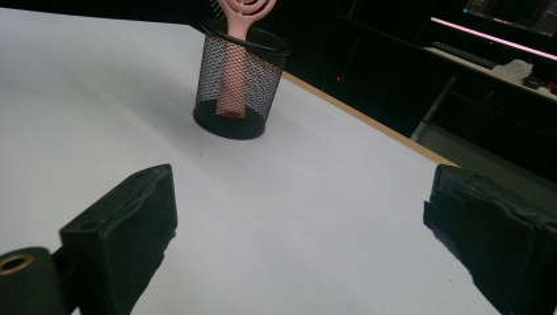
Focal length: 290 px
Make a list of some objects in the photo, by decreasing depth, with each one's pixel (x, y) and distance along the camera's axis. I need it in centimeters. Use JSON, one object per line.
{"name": "black keyboard", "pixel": [485, 63], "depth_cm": 121.0}
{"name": "crumpled white tissue", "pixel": [516, 70], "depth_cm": 101.3}
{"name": "pink hairbrush", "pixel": [241, 15], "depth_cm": 29.3}
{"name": "black mesh pen holder", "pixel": [239, 80], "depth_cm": 26.7}

